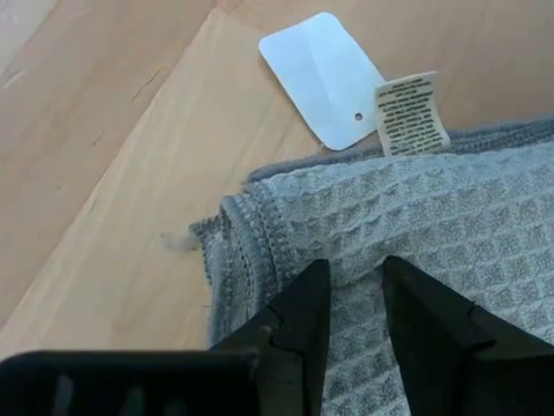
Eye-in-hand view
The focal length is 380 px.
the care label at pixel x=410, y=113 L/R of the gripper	right
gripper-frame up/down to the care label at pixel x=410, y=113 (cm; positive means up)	+4.2
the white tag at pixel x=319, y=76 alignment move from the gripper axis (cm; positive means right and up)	[-0.9, +5.5]
